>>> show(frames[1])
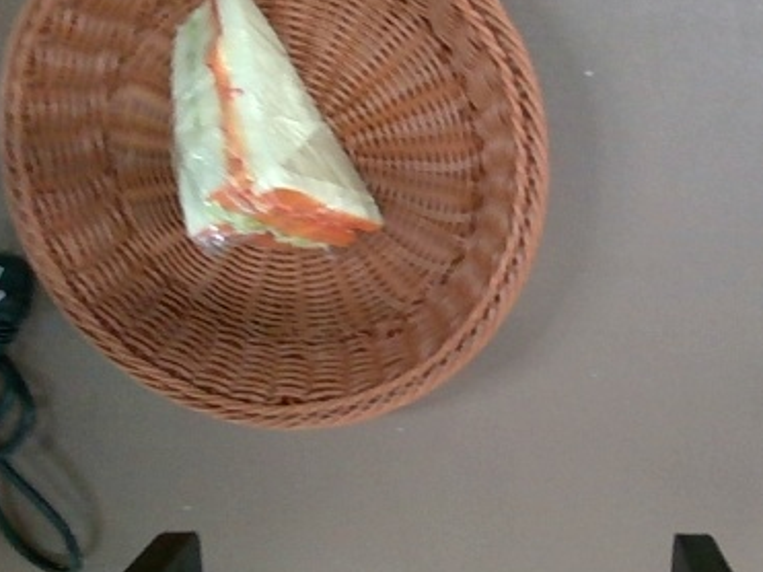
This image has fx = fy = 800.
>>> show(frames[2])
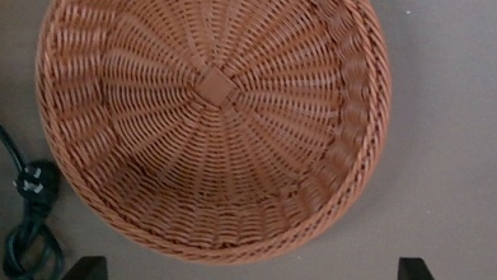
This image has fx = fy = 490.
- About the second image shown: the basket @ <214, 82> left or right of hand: Left.
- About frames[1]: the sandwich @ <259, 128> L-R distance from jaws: 96 millimetres left.
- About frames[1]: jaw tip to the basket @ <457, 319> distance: 280 millimetres.
